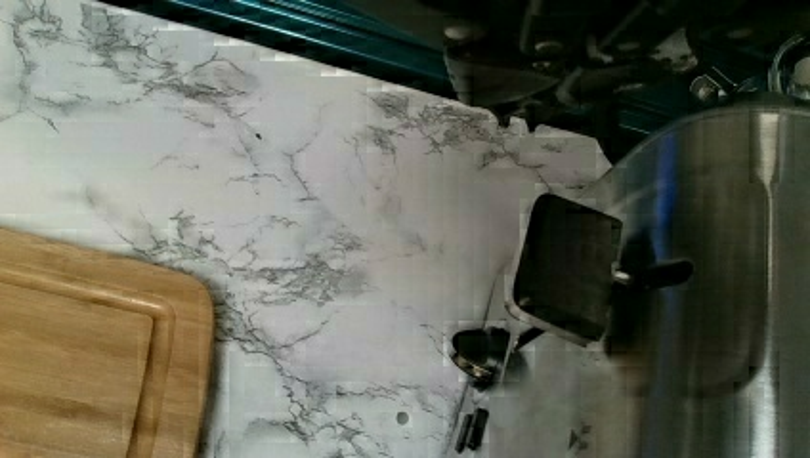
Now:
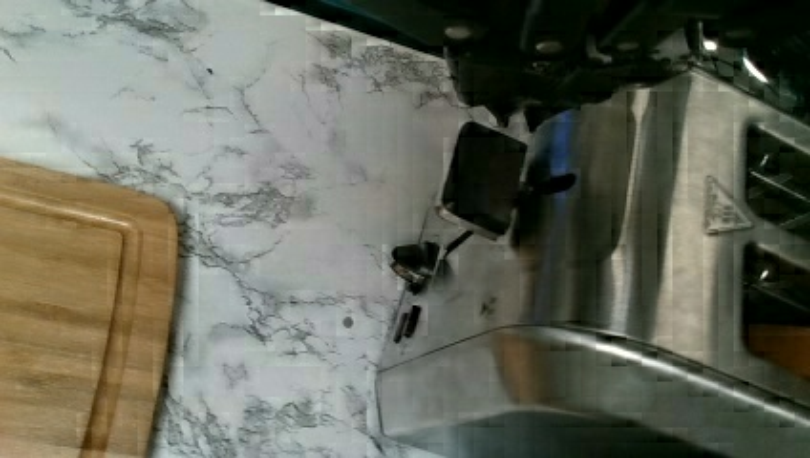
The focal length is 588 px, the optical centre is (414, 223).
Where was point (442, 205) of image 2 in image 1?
[513, 301]
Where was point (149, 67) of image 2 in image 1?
[195, 134]
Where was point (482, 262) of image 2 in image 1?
[567, 370]
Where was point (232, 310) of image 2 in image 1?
[271, 403]
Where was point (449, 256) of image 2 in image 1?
[524, 349]
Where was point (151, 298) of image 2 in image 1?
[181, 392]
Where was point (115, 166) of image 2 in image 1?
[153, 241]
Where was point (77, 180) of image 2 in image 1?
[109, 257]
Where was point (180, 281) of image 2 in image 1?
[216, 370]
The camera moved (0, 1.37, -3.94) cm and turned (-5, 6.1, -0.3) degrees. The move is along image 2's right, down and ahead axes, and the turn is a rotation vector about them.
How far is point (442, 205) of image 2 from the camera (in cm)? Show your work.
Same point in image 1: (513, 301)
Lens distortion: small
Without the rotation = (513, 301) rotated by (5, -6.1, 0.3) degrees = (449, 249)
Parallax in y = 249 − 205 = 44 px
Pixels from centre = 249 − 223 = 26 px
Depth = (focal length × move down − pixels from centre × move ahead) / parallax = (588 × 1.37 − 26 × (-3.94)) / 44 = (805.56 − (-102.44)) / 44 = 908 / 44 = 20.6 cm
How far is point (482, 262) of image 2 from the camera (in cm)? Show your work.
Same point in image 1: (567, 370)
Lens distortion: small
Without the rotation = (567, 370) rotated by (5, -6.1, 0.3) degrees = (499, 315)
Parallax in y = 315 − 262 = 53 px
Pixels from centre = 315 − 223 = 92 px
Depth = (focal length × move down − pixels from centre × move ahead) / parallax = (588 × 1.37 − 92 × (-3.94)) / 53 = (805.56 − (-362.48)) / 53 = 1168.04 / 53 = 22.0 cm
